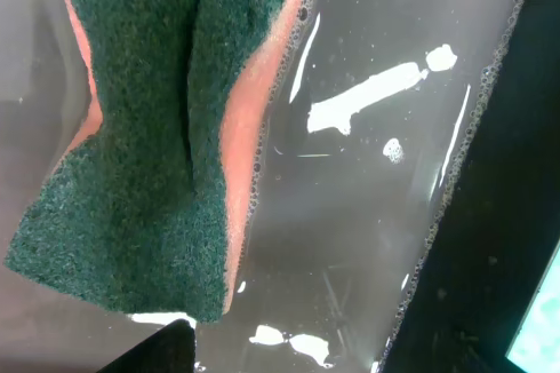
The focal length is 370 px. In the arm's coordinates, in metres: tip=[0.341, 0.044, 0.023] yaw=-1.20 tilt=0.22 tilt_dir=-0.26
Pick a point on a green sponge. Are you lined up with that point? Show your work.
Green sponge: pixel (120, 240)
Going straight down, the gripper lands at: (301, 285)
Offset right in the picture: about -0.043 m
Offset up in the picture: about 0.028 m
Picture right, in the arm's axes = (cos(yaw), sin(yaw)) = (cos(-1.20), sin(-1.20)) = (0.362, -0.932)
Picture up, in the arm's axes = (-sin(yaw), cos(yaw)) = (0.932, 0.362)
Move = offset right * picture right + offset up * picture up = -0.043 * (0.362, -0.932) + 0.028 * (0.932, 0.362) = (0.011, 0.050) m
Target = tip + move = (0.341, 0.044) + (0.011, 0.050) = (0.352, 0.094) m
Distance to move = sqrt(0.011^2 + 0.050^2) = 0.051 m
Lined up (within 0.02 m)? 0.051 >= 0.02, so no
